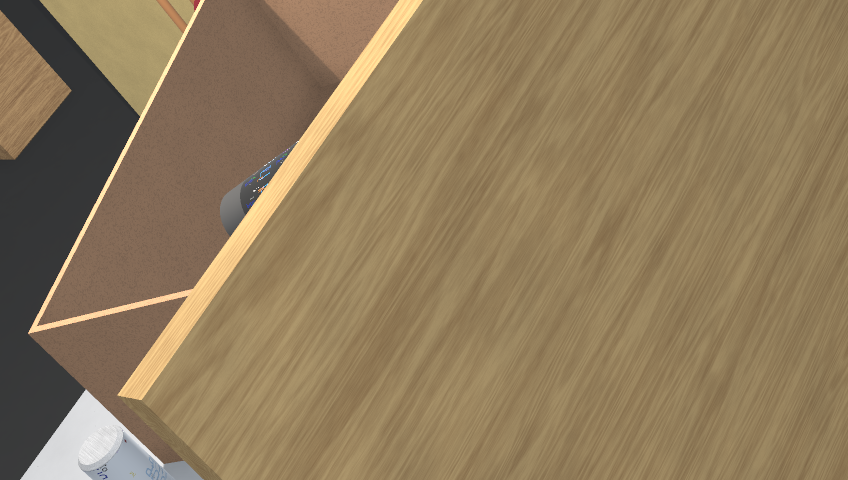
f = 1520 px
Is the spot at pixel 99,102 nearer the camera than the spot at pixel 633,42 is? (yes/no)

No

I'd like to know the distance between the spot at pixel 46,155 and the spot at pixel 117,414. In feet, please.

9.2 ft

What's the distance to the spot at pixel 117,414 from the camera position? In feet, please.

5.1 ft

